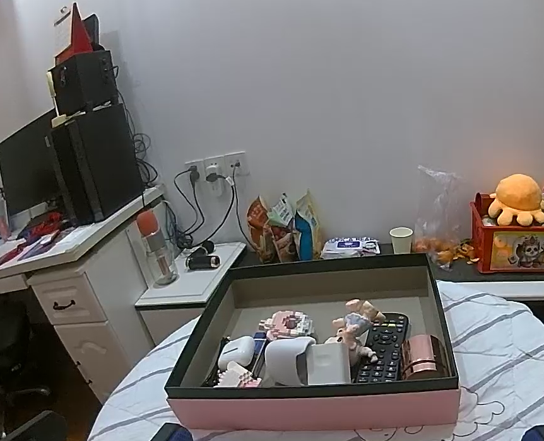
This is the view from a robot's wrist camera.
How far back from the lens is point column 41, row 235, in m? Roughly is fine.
1.37 m.

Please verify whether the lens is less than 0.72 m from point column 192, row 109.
Nope.

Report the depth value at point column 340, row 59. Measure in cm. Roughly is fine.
118 cm.

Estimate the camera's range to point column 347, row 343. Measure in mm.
378 mm.

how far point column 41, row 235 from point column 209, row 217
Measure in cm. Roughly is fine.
70 cm.

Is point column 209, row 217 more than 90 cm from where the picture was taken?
Yep.

